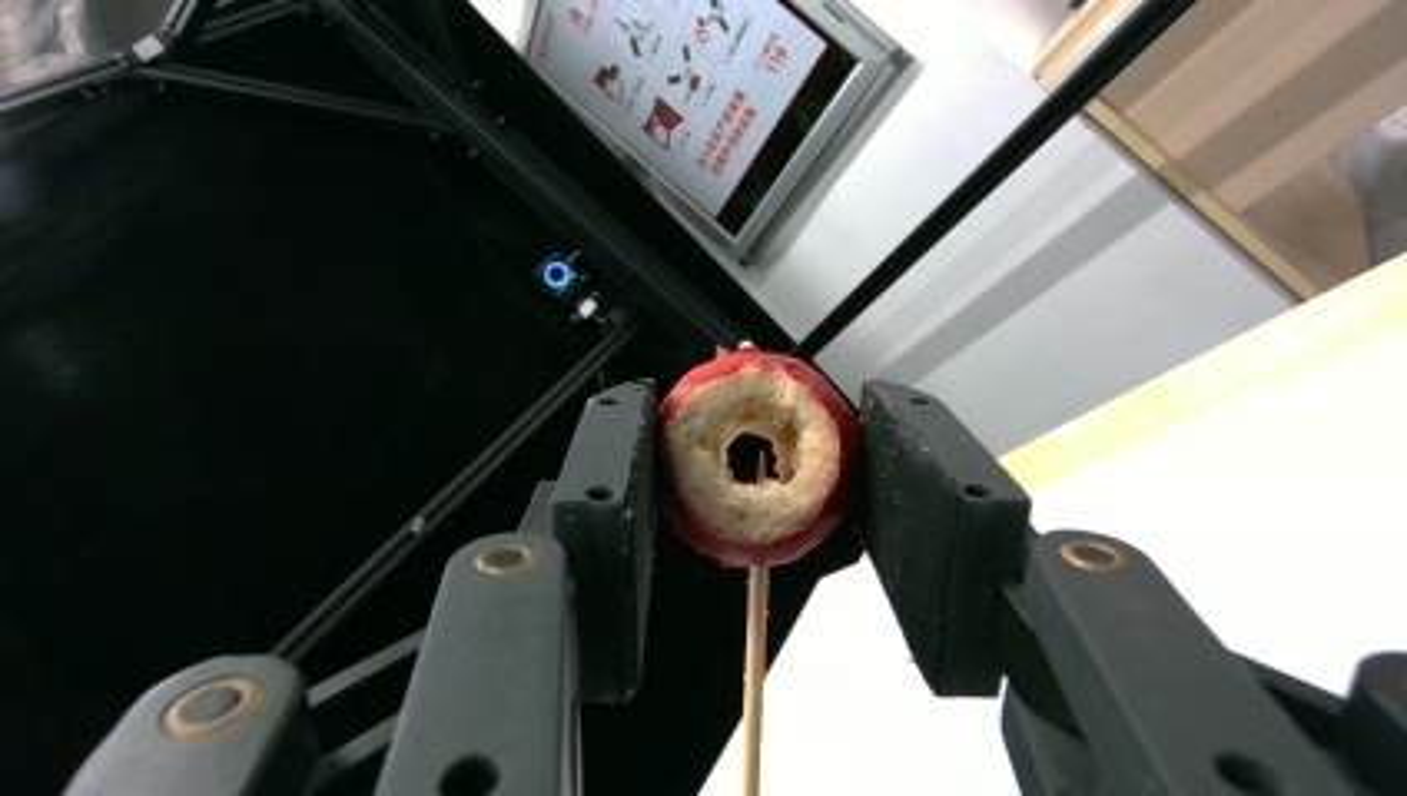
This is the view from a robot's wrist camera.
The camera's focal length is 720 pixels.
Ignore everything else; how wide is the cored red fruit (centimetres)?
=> 2.5 centimetres
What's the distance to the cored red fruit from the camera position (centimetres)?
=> 9.4 centimetres
